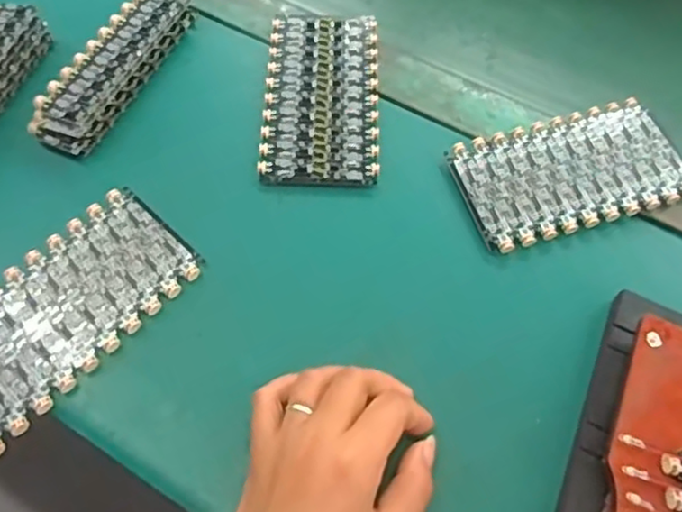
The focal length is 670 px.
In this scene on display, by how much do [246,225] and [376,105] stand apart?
139 millimetres

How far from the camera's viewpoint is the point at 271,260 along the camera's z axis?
1.466 feet

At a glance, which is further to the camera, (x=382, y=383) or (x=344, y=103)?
(x=344, y=103)

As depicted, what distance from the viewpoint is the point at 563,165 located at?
47.9cm

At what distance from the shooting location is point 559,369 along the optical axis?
0.421 meters

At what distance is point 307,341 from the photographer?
42.9 centimetres

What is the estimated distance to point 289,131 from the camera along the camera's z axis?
0.487m

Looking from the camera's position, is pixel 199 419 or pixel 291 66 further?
pixel 291 66

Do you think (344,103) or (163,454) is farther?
(344,103)

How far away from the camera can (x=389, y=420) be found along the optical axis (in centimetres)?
36.0

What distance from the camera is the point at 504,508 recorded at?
15.11 inches

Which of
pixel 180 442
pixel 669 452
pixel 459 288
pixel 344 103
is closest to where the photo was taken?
pixel 669 452

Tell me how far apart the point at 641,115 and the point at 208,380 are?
0.366m

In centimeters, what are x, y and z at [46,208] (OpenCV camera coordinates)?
(-20.2, -3.4, 45.5)

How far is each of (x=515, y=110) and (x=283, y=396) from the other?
0.283m

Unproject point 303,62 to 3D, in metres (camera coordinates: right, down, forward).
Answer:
(-0.030, -0.155, 0.516)

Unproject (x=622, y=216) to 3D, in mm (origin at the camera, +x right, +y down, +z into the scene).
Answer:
(195, -29, 468)

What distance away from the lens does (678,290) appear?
446 mm

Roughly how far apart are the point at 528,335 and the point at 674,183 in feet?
0.529

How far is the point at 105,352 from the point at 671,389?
32.3 centimetres

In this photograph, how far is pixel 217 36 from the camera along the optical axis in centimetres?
53.0

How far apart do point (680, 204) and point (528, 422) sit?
0.201 meters

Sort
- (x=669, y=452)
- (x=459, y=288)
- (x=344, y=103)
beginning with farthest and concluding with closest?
(x=344, y=103) → (x=459, y=288) → (x=669, y=452)
